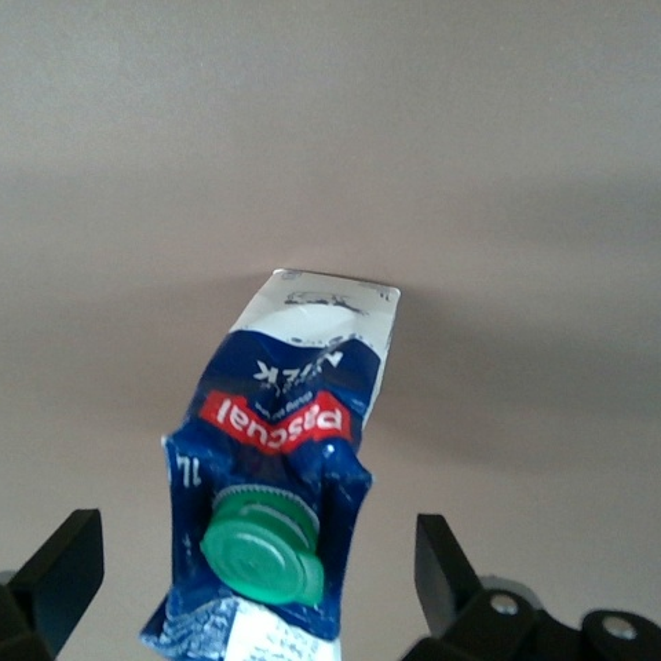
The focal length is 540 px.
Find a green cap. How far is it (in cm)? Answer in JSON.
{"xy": [260, 537], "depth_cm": 13.1}
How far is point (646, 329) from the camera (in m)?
0.286
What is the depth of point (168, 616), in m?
0.151
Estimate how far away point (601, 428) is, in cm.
31.2
